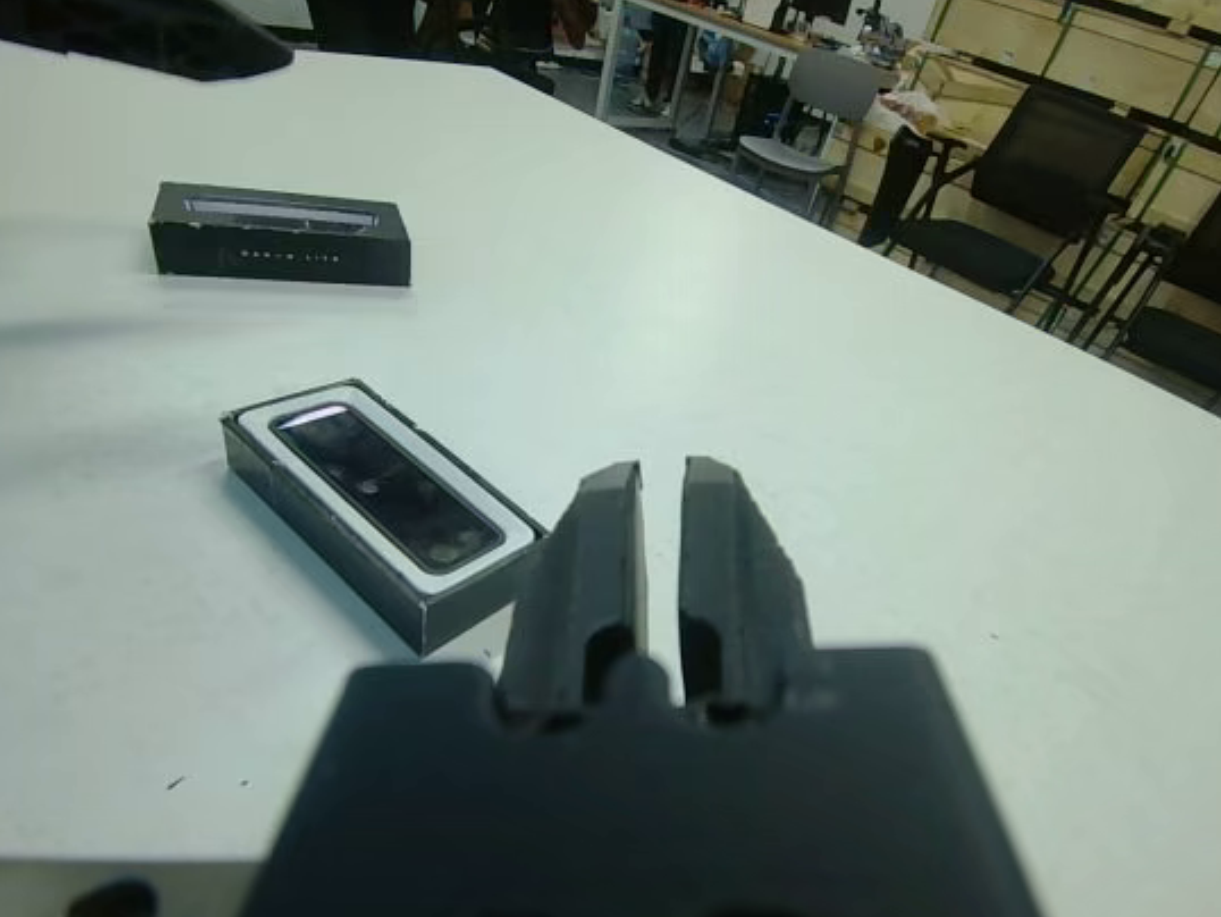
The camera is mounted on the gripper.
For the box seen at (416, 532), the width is 5.2 centimetres.
